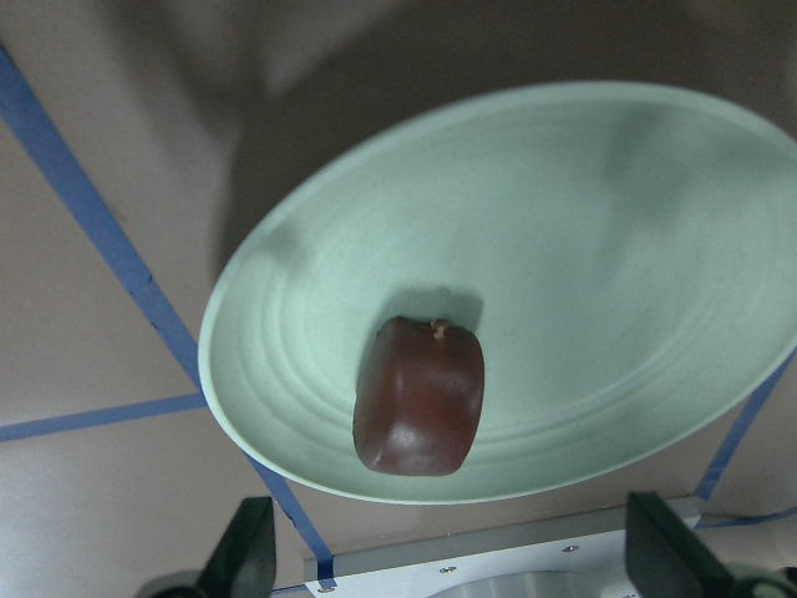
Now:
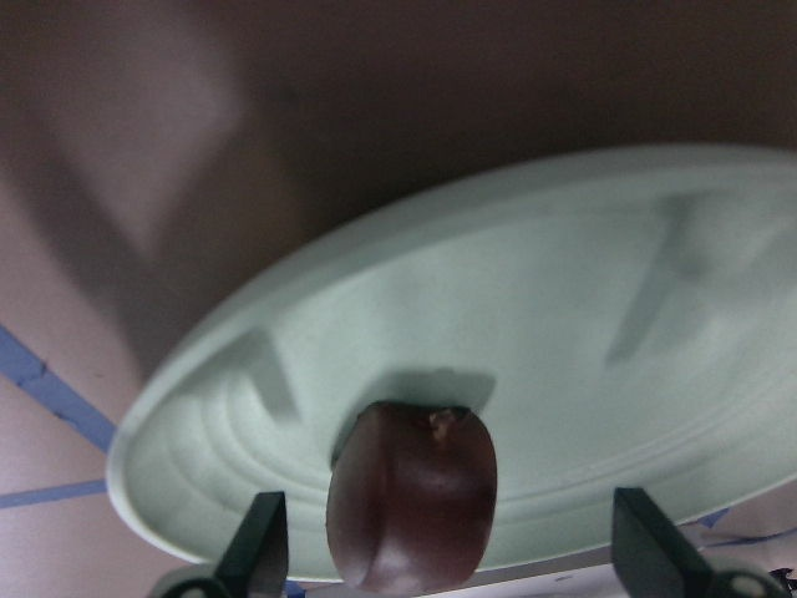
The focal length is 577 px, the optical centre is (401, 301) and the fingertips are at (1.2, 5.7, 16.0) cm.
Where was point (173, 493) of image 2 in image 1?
[236, 386]
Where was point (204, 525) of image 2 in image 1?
[258, 422]
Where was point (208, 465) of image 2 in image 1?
[262, 371]
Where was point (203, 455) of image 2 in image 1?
[259, 360]
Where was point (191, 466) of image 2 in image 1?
[249, 367]
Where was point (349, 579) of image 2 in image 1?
[369, 461]
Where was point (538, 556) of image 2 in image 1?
[536, 487]
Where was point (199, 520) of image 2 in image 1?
[253, 416]
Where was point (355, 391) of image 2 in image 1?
[375, 308]
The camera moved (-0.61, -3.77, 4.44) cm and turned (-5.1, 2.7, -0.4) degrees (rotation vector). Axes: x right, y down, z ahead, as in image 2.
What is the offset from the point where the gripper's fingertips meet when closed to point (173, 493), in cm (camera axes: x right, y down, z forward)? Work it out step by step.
Match in image 1: (236, 386)
Lens distortion: small
Corrected for the turn = (236, 386) rotated by (5.1, -2.7, 0.4) degrees = (207, 334)
Parallax in y = 334 - 493 = -159 px
Pixels from centre = 334 - 301 = 33 px
Depth = (focal length · move down - pixels from centre · move ahead) / parallax = (577 · (-3.77) - 33 · 4.44) / (-159) = (-2175.29 - 146.52) / (-159) = -2321.81 / (-159) = 14.6 cm
Right of the camera = (x - centre x) · depth / focal length = (173 - 401) · 14.6 / 577 = -5.8 cm
Down from the camera = (y - centre y) · depth / focal length = (493 - 301) · 14.6 / 577 = 4.9 cm
Offset = (right, down, depth) - fingertips = (-5.8, 4.9, 14.6) - (1.2, 5.7, 16.0) = (-7.0, -0.8, -1.4) cm
Between the fingers? no
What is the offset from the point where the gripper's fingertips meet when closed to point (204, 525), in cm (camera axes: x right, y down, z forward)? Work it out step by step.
Match in image 1: (258, 422)
Lens distortion: small
Corrected for the turn = (258, 422) rotated by (5.1, -2.7, 0.4) degrees = (230, 369)
Parallax in y = 369 - 525 = -156 px
Pixels from centre = 369 - 301 = 68 px
Depth = (focal length · move down - pixels from centre · move ahead) / parallax = (577 · (-3.77) - 68 · 4.44) / (-156) = (-2175.29 - 301.92) / (-156) = -2477.21 / (-156) = 15.9 cm
Right of the camera = (x - centre x) · depth / focal length = (204 - 401) · 15.9 / 577 = -5.4 cm
Down from the camera = (y - centre y) · depth / focal length = (525 - 301) · 15.9 / 577 = 6.2 cm
Offset = (right, down, depth) - fingertips = (-5.4, 6.2, 15.9) - (1.2, 5.7, 16.0) = (-6.6, 0.5, -0.1) cm
Between the fingers? no
